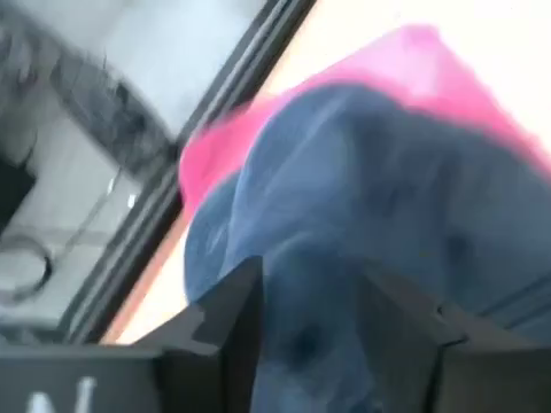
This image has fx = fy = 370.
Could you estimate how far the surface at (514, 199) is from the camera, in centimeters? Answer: approx. 14.4 centimeters
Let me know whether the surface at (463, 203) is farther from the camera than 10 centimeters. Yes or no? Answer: yes
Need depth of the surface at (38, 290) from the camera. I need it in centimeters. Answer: approx. 155.8 centimeters
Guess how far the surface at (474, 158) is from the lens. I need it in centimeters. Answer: approx. 15.1 centimeters
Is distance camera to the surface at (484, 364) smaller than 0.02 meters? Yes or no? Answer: no
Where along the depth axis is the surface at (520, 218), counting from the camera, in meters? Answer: approx. 0.141 meters
